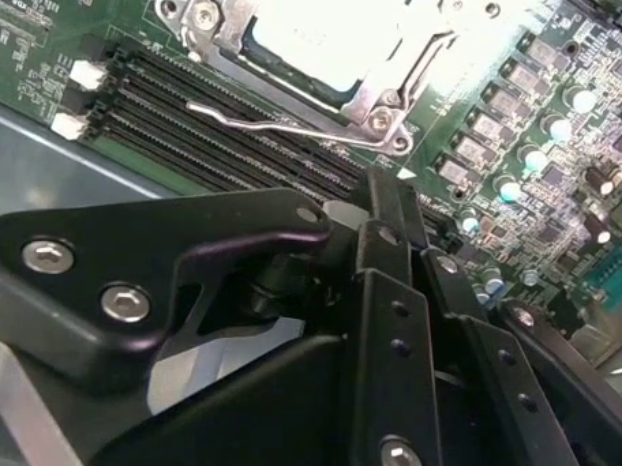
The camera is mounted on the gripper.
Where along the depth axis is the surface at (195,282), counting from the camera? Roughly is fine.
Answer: Roughly 9cm
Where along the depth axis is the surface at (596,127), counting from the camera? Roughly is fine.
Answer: Roughly 20cm
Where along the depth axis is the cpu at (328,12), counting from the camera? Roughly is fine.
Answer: Roughly 18cm
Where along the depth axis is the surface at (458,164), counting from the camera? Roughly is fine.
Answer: Roughly 20cm
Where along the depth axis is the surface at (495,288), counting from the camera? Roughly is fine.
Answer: Roughly 23cm
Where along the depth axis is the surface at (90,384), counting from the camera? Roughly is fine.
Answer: Roughly 7cm
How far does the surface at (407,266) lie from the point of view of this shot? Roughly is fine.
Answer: Roughly 11cm
